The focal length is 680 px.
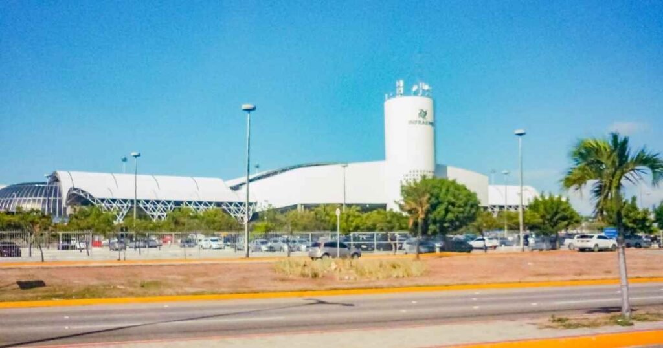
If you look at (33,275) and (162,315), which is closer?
(162,315)

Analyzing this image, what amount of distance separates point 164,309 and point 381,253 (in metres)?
33.3

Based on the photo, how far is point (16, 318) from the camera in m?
17.7

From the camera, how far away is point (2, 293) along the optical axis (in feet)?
77.7

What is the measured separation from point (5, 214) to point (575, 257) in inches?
2068

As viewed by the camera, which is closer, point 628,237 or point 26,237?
point 26,237

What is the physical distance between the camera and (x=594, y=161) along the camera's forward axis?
15.7m

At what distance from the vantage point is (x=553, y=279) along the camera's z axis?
101 ft

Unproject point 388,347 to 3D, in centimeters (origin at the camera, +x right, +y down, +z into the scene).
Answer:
(101, 305, 1196)

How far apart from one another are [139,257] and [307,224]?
3357 centimetres

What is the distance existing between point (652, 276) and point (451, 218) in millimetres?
32135

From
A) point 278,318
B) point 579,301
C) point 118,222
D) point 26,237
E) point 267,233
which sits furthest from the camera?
point 118,222

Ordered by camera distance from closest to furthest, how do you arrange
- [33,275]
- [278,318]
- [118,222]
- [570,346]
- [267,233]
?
[570,346] → [278,318] → [33,275] → [267,233] → [118,222]

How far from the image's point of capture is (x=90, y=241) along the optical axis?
150 ft

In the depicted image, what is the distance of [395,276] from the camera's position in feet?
99.5

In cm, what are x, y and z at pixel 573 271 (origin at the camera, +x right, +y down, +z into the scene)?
(1191, 483, 3341)

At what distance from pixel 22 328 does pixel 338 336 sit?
7404mm

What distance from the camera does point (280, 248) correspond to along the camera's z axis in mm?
52188

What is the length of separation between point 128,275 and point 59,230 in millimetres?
25763

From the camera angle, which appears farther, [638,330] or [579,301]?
[579,301]

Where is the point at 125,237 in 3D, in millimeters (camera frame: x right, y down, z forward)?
(-15034, 4602, 49469)

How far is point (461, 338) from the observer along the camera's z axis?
1244cm

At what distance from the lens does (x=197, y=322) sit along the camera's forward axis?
53.4ft
